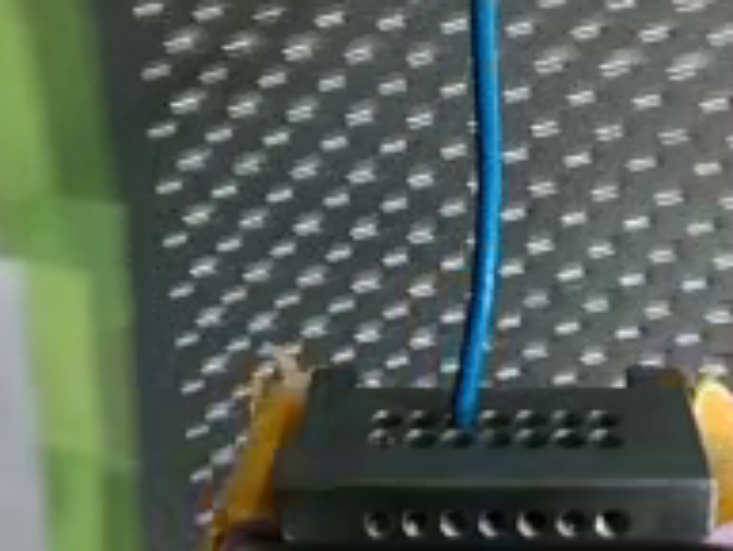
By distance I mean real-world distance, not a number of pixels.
Operator: For the log: distance between point x=393, y=51 and point x=658, y=150?
Robot: 0.087 metres
Operator: how far apart point x=674, y=195 and point x=526, y=191
Robot: 0.047 metres
Operator: Between point x=658, y=150 and point x=339, y=355, which is further from where the shot was taken?
Robot: Point x=339, y=355
Operator: From this vantage point, how far off is point x=393, y=51?
Robot: 0.353 metres
